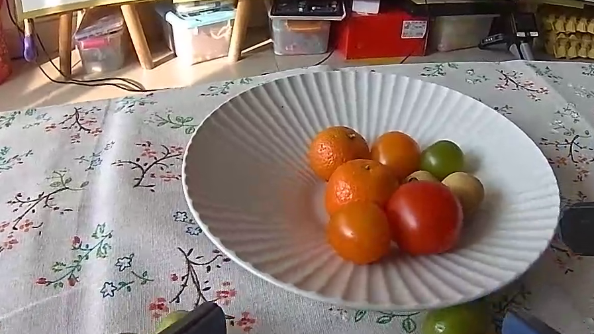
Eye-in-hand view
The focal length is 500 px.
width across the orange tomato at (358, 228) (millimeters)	29
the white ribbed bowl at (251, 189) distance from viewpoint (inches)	10
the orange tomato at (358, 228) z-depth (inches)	9
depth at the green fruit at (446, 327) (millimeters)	216
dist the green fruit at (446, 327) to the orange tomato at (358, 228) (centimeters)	6
